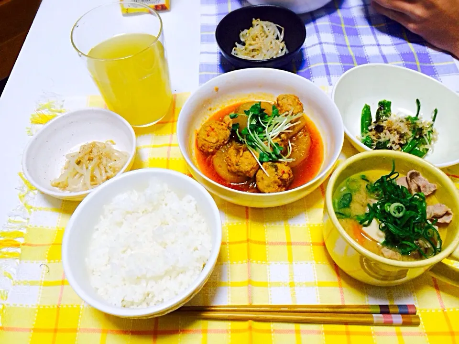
How do the wooden chopstick at (312, 318) and the large bowl of red stew at (260, 137) compare, which is closer to the camera? The wooden chopstick, by the look of it.
How far from the camera would you say the spot at (258, 144) is in inches? I'd estimate 15 inches.
Find the distance between the white plate at (70, 141) and the camera. Use inches. Close to 17 inches.
Compute the depth of the white bowl of rice at (142, 243) in camera coordinates. Use inches. 13 inches or so.
distance from camera to the spot at (425, 191) in inches? It's roughly 13 inches from the lens.
